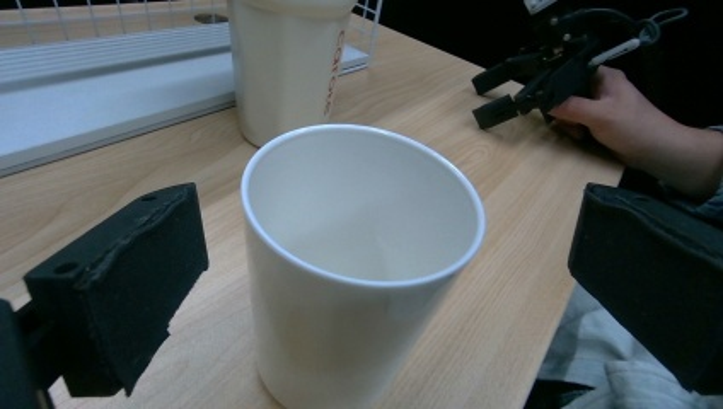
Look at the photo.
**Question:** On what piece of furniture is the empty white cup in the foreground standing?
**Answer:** Table

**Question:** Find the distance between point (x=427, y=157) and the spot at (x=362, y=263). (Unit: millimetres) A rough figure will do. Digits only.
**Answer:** 59

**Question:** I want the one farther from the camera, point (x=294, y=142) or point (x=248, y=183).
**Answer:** point (x=294, y=142)

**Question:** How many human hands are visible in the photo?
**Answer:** One

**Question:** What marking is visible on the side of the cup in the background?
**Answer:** Red vertical lettering

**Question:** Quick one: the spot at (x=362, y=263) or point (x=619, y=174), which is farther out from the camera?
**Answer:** point (x=619, y=174)

